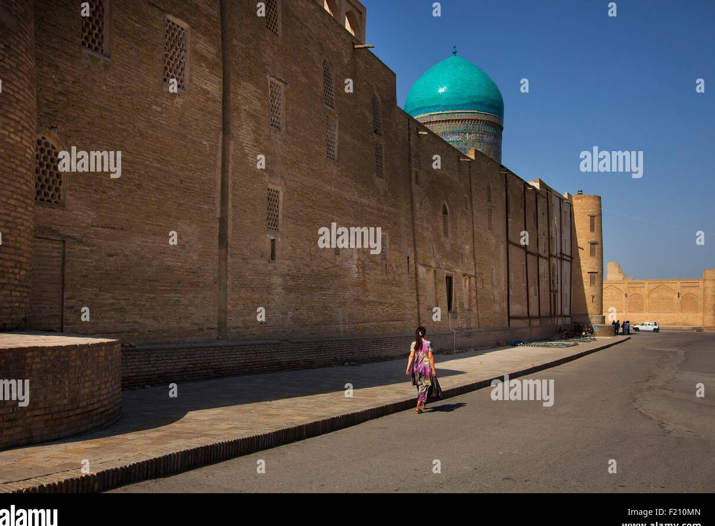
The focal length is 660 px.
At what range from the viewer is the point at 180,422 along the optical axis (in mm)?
6795

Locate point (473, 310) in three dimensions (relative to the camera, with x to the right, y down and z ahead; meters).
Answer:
(4.55, 1.85, 25.94)

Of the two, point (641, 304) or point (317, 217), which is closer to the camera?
point (317, 217)

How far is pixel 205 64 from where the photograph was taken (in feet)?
39.7

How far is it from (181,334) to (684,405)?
7.87 m

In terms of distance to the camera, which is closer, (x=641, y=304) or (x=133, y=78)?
(x=133, y=78)

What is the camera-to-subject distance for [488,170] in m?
29.1

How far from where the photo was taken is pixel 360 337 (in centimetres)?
1618

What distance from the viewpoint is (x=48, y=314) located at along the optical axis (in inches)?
346

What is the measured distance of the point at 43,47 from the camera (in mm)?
8970

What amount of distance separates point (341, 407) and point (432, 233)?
1486 cm

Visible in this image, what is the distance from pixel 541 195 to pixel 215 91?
28.4 meters

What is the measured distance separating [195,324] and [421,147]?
1306cm

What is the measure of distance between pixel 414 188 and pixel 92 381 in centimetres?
1626

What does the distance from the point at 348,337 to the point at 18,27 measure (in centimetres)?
1028

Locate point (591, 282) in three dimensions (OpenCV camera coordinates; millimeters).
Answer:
(15546, 1268, 44060)

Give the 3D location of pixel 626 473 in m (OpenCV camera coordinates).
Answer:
(2.15, 1.69, 5.30)

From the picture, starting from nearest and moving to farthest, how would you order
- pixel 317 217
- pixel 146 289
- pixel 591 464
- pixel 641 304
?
pixel 591 464 → pixel 146 289 → pixel 317 217 → pixel 641 304

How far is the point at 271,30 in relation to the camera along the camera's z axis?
14.2 meters

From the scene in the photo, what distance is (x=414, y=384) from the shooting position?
29.0ft

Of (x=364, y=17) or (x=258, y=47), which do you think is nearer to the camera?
(x=258, y=47)

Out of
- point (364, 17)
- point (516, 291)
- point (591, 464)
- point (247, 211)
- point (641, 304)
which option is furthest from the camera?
point (641, 304)

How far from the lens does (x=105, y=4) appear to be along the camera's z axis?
999 cm
